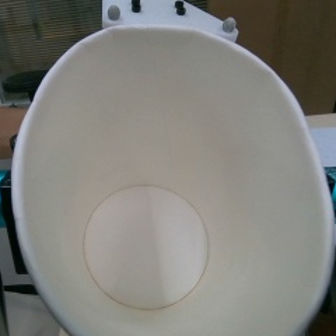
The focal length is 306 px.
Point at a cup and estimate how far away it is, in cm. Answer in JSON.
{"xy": [167, 195], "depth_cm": 14.5}
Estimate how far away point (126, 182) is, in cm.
14.4
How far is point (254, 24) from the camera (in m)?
1.692
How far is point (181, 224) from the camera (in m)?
0.138
